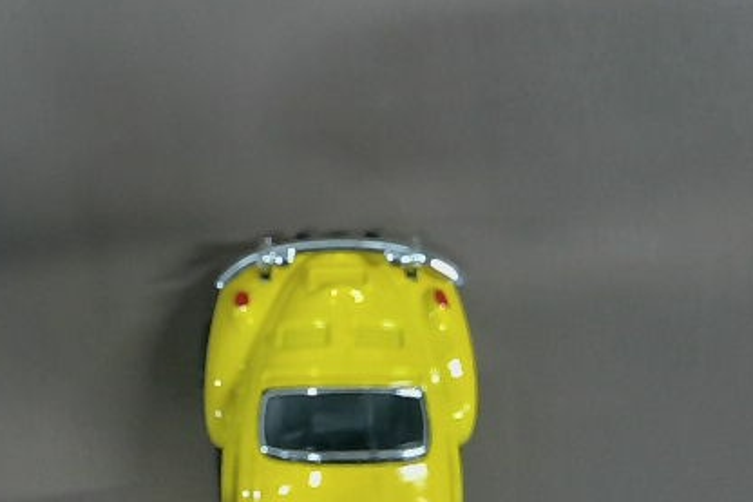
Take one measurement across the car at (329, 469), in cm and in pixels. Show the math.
Actual size ~ 3.9 cm
Edges: (221, 469), (460, 469)
Size in the image = 460 - 221 = 239 px
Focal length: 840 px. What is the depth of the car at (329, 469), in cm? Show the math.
Depth = focal length * actual size / size in the image = 840 * 3.9 / 239 = 13.7 cm
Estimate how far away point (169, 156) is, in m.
0.151
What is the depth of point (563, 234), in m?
0.156
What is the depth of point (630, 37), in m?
0.145
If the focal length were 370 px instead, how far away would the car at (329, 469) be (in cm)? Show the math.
Depth = focal length * actual size / size in the image = 370 * 3.9 / 239 = 6.0 cm
